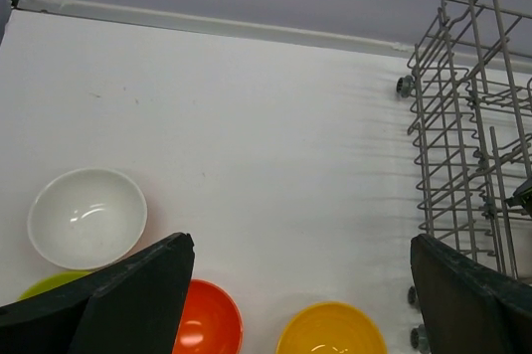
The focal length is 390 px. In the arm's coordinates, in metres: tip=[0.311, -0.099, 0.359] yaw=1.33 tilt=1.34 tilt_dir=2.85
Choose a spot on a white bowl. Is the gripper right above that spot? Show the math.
White bowl: at (88, 216)
Spot straight below the gripper: (250, 334)
Error right in the picture ~ -0.198 m
Error up in the picture ~ 0.123 m
Picture right, in the arm's axes = (cos(yaw), sin(yaw)) = (cos(1.33), sin(1.33)) = (0.238, 0.971)
Picture up, in the arm's axes = (-sin(yaw), cos(yaw)) = (-0.971, 0.238)
Move = error right * picture right + error up * picture up = -0.198 * (0.238, 0.971) + 0.123 * (-0.971, 0.238) = (-0.167, -0.163) m
Target = tip + move = (0.311, -0.099) + (-0.167, -0.163) = (0.144, -0.262) m
Distance to move = sqrt((-0.167)**2 + (-0.163)**2) = 0.233 m
Lined up (within 0.02 m)? 0.233 >= 0.02, so no
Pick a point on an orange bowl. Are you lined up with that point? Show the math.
Orange bowl: at (208, 343)
Spot straight below the gripper: (250, 334)
Error right in the picture ~ -0.046 m
Error up in the picture ~ -0.012 m
Picture right, in the arm's axes = (cos(yaw), sin(yaw)) = (cos(1.33), sin(1.33)) = (0.238, 0.971)
Picture up, in the arm's axes = (-sin(yaw), cos(yaw)) = (-0.971, 0.238)
Move = error right * picture right + error up * picture up = -0.046 * (0.238, 0.971) + (-0.012) * (-0.971, 0.238) = (0.001, -0.048) m
Target = tip + move = (0.311, -0.099) + (0.001, -0.048) = (0.312, -0.147) m
Distance to move = sqrt(0.001**2 + (-0.048)**2) = 0.048 m
Lined up (within 0.02 m)? 0.048 >= 0.02, so no
